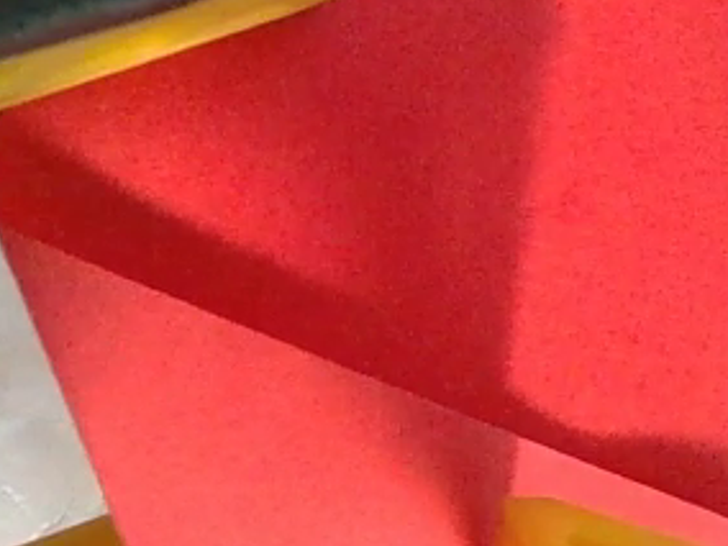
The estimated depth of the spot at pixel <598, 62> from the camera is 10.9 cm.
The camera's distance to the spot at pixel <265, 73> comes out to 9.4 cm.
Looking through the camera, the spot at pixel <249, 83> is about 9.2 cm away.
